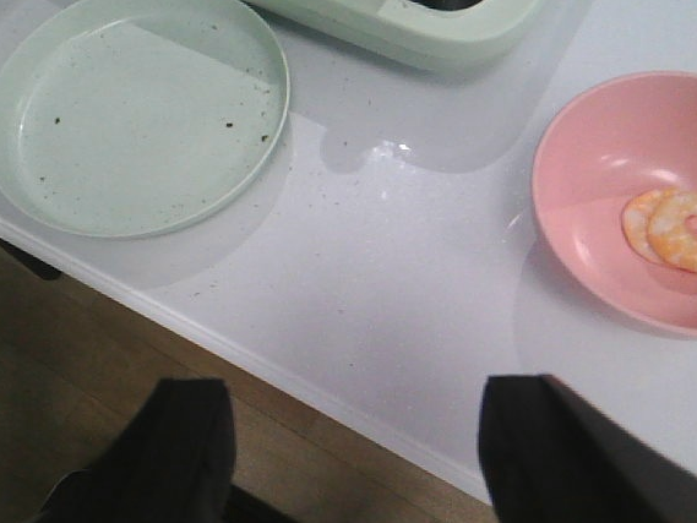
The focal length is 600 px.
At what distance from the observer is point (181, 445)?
9.0cm

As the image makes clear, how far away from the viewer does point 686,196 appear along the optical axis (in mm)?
312

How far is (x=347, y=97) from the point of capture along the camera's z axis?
1.235 feet

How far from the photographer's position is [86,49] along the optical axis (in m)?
0.400

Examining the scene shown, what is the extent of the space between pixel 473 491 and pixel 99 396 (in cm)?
103.7

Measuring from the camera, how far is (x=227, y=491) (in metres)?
0.106

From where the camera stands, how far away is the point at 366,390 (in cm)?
30.8

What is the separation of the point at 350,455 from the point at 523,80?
2.607ft

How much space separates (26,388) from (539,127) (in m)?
1.149

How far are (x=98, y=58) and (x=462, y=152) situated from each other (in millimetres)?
244

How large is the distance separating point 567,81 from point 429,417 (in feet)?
0.726

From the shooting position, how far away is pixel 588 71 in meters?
0.374

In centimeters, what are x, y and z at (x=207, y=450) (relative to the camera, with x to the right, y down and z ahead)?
(-2.1, 2.8, 9.1)

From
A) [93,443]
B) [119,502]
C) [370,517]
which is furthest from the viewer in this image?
[93,443]

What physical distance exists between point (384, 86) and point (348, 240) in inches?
4.22

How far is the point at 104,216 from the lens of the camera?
13.76 inches

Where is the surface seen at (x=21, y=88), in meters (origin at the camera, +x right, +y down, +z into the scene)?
(-0.208, -0.110, 0.385)

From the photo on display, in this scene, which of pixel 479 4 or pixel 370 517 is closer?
pixel 479 4

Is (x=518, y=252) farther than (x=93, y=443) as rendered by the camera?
No

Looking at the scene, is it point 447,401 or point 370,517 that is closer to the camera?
point 447,401

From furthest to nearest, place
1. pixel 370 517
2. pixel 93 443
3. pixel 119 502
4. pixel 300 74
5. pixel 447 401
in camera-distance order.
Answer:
pixel 93 443 → pixel 370 517 → pixel 300 74 → pixel 447 401 → pixel 119 502

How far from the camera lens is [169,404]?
0.328 ft

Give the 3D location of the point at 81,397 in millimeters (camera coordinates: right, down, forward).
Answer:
(-513, 261, 1164)
